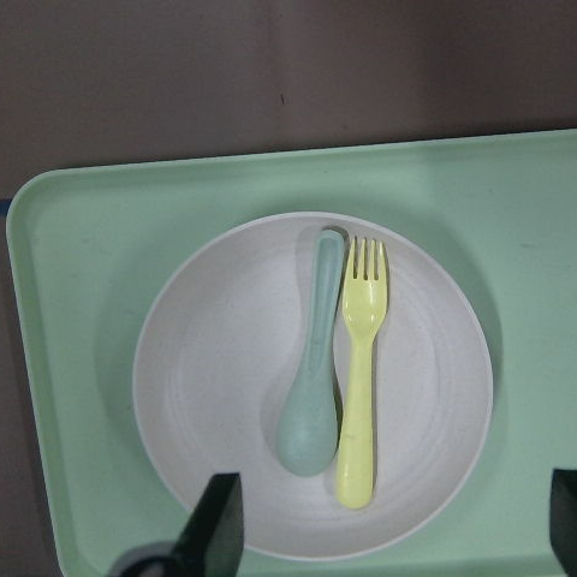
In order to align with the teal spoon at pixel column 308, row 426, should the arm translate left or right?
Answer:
left
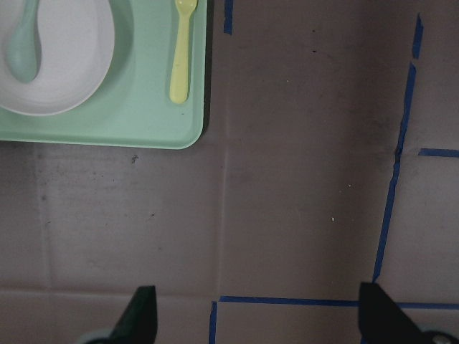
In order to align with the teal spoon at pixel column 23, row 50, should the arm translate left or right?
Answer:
left
